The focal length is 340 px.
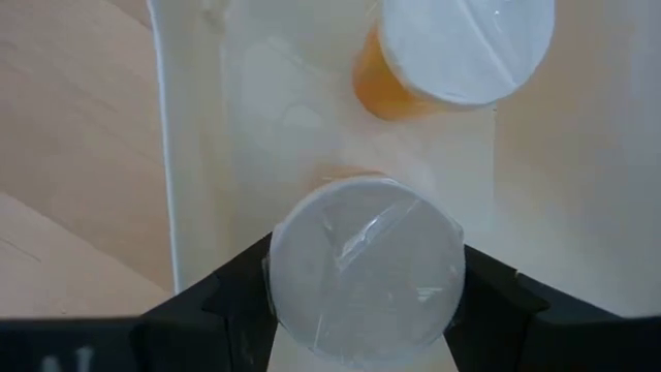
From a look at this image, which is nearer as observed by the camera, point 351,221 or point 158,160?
point 351,221

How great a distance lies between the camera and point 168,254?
6.03 inches

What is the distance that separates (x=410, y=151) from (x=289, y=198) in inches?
2.39

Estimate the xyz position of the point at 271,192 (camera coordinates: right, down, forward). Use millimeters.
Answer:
(-27, 3, 154)

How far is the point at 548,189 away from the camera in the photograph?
167 mm

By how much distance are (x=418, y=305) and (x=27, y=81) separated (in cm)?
17.8

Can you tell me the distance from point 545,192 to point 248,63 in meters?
0.16

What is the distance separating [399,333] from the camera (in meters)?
0.08

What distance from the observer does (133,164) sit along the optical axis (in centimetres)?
14.8

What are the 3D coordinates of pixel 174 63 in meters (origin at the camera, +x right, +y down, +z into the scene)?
(-0.069, -0.054, 0.146)

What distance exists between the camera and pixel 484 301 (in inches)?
2.95

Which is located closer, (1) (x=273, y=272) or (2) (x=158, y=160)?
(1) (x=273, y=272)

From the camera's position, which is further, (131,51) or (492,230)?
(492,230)

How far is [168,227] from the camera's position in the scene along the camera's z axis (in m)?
0.15

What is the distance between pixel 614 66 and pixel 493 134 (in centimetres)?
7.1

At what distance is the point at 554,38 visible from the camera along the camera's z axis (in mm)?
160

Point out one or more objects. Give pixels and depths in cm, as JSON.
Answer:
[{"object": "orange bottle", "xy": [360, 262], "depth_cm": 7.5}]

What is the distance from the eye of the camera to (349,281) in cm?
7.5
